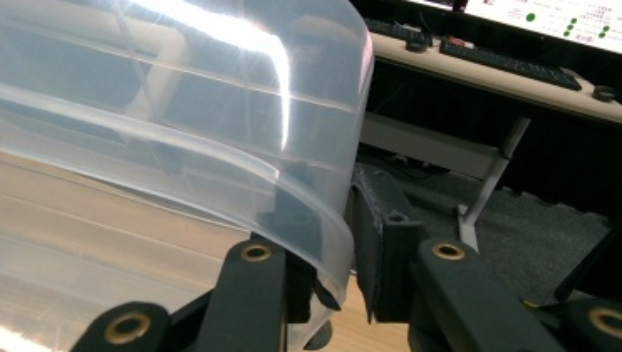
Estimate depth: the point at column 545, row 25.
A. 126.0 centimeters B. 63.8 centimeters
A.
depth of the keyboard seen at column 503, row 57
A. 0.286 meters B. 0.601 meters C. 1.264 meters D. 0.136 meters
C.
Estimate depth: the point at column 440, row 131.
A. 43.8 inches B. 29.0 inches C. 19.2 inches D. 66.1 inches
D.
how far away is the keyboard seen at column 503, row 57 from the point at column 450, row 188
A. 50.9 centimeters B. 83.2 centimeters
B.
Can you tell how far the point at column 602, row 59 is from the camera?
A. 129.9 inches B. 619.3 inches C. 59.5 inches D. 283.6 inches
C.
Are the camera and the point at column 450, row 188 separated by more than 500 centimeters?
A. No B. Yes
A.
